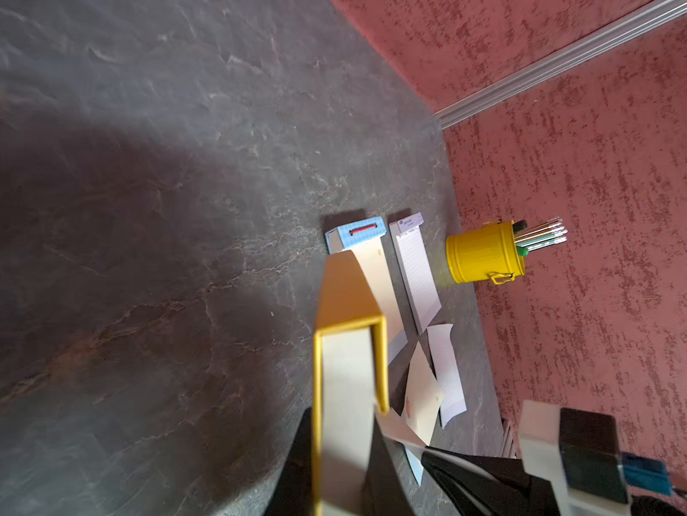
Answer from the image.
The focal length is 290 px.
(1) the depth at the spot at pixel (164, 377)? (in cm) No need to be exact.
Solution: The spot at pixel (164, 377) has a depth from the camera of 15 centimeters.
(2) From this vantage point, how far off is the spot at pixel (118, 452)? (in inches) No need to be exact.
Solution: The spot at pixel (118, 452) has a depth from the camera of 5 inches.
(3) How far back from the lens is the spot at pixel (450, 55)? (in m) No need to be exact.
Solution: The spot at pixel (450, 55) lies at roughly 0.56 meters from the camera.
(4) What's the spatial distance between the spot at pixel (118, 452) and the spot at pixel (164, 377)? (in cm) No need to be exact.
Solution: The estimated distance from the spot at pixel (164, 377) to the spot at pixel (118, 452) is 3 centimeters.
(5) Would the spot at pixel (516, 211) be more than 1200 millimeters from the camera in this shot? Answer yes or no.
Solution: no
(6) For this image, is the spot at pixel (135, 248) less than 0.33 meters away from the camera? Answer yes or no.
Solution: yes
